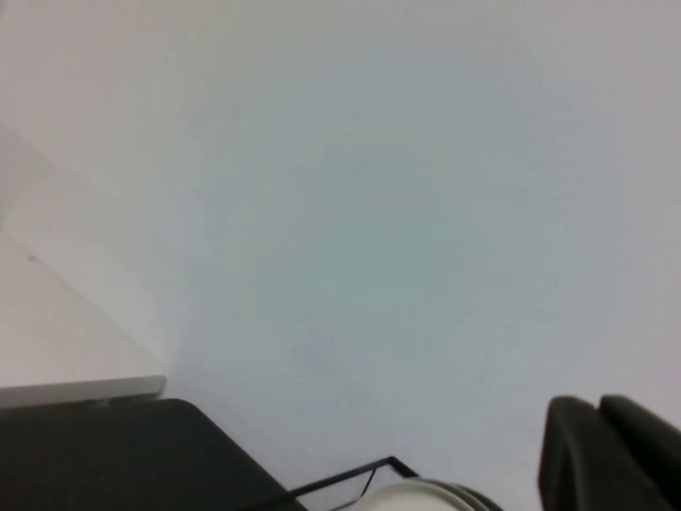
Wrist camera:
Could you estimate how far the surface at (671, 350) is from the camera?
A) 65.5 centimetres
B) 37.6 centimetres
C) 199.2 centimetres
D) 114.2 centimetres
A

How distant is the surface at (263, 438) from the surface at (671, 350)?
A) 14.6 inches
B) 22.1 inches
B

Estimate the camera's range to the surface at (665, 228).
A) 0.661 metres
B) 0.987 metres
A

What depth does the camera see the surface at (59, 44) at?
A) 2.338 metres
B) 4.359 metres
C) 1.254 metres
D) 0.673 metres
C

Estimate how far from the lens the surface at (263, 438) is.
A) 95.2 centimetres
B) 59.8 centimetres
A

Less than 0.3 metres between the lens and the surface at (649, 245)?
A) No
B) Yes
A

